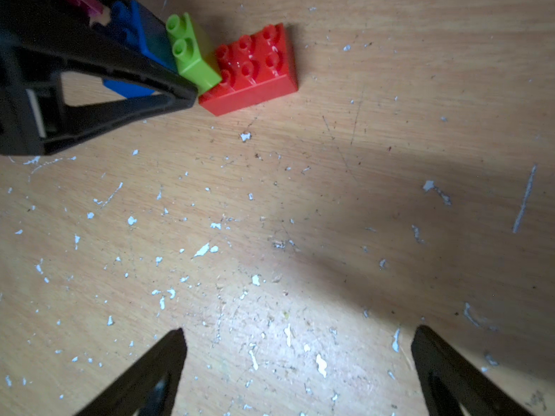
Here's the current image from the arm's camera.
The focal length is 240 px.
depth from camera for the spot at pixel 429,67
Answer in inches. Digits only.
5.0

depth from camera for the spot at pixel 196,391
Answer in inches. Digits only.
6.7

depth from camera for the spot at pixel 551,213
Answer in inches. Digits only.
4.1

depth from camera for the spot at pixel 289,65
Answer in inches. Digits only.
5.6

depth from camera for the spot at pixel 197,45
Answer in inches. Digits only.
5.2

